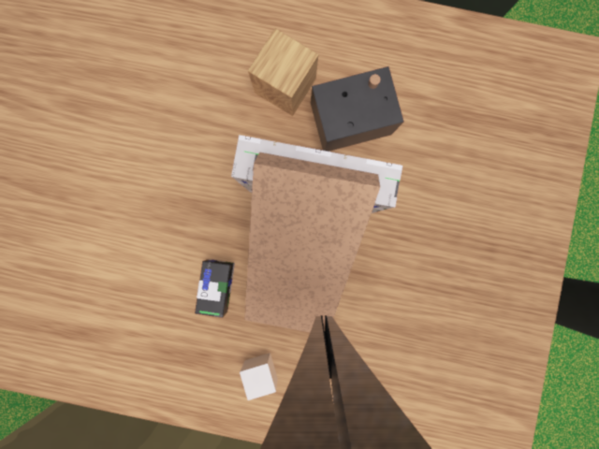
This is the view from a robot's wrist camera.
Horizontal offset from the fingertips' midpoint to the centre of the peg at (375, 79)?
approximately 19.6 cm
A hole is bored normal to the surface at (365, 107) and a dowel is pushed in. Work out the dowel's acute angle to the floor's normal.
approximately 0°
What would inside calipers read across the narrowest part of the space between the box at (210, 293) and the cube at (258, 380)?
approximately 5.5 cm
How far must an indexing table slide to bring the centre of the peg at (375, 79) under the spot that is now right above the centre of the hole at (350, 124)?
approximately 4.6 cm
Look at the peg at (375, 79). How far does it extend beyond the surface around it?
approximately 0.9 cm
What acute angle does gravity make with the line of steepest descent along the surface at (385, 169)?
approximately 90°
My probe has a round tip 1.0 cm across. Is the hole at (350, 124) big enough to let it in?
nope
